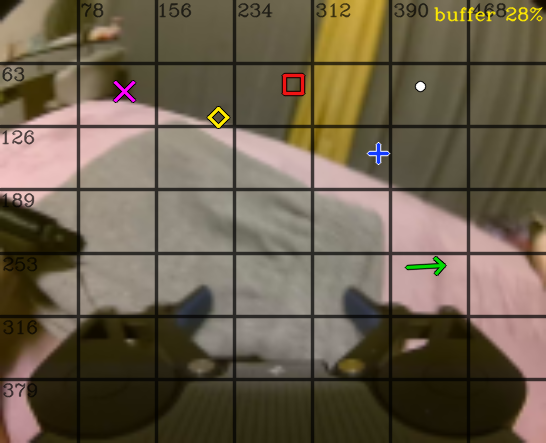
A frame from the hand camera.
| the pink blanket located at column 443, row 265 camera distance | 29cm |
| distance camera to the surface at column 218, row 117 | 123cm |
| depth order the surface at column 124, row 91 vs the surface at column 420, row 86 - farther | The surface at column 124, row 91 |
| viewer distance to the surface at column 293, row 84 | 102cm |
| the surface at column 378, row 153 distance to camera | 105cm |
